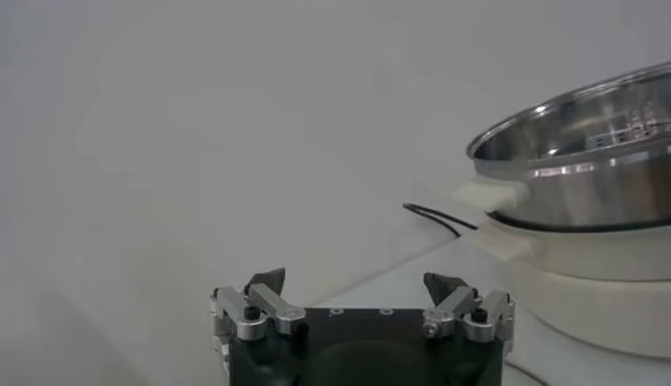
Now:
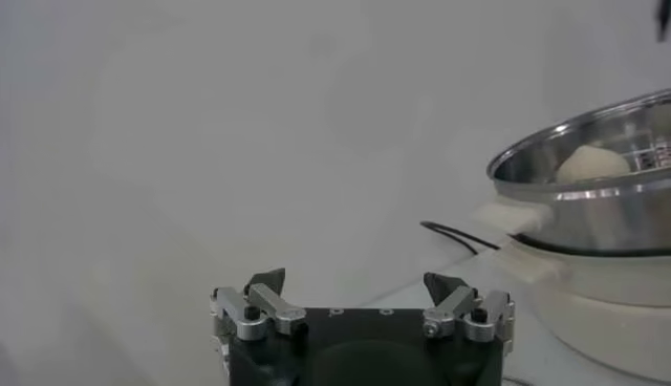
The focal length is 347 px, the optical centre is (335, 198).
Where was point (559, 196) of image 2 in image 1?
[536, 173]
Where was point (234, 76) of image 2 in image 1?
[209, 52]
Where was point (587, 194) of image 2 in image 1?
[563, 170]
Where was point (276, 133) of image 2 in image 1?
[254, 113]
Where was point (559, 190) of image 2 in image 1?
[535, 166]
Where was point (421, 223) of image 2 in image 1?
[404, 206]
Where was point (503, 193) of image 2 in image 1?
[482, 172]
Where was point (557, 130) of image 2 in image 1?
[537, 111]
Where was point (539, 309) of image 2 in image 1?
[516, 288]
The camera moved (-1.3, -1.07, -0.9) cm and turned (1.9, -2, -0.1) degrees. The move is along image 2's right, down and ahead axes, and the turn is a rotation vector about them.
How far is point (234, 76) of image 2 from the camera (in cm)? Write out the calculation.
Same point in image 1: (209, 52)
Lens distortion: small
With the camera's turn undone = (209, 52) rotated by (-1.9, 2, 0.1) degrees = (224, 67)
Disparity in x = 224 − 234 = -10 px
Pixels from centre = 224 − 335 = -111 px
Depth = (focal length × move right − pixels from centre × move ahead) ÷ disparity = (347 × (-1.3) − (-111) × (-0.9)) ÷ (-10) = (-451.1 − 99.9) ÷ (-10) = -551 ÷ (-10) = 55.1 cm
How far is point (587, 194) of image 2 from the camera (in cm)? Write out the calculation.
Same point in image 1: (563, 170)
Lens distortion: small
With the camera's turn undone = (563, 170) rotated by (-1.9, 2, 0.1) degrees = (580, 181)
Disparity in y = 181 − 194 = -13 px
Pixels from centre = 181 − 198 = -17 px
Depth = (focal length × move down − pixels from centre × move ahead) ÷ disparity = (347 × (-1.07) − (-17) × (-0.9)) ÷ (-13) = (-371.29 − 15.3) ÷ (-13) = -386.59 ÷ (-13) = 29.7 cm
